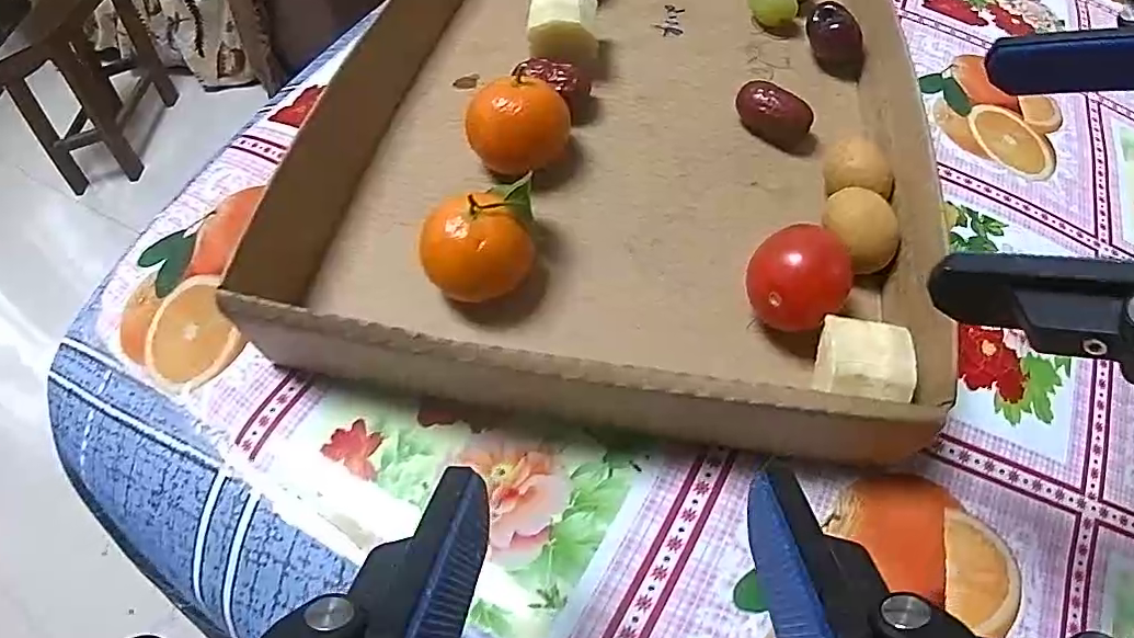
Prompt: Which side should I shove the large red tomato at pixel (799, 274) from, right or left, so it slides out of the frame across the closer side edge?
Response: left

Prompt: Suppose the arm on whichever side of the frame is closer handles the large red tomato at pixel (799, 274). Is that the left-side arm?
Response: no

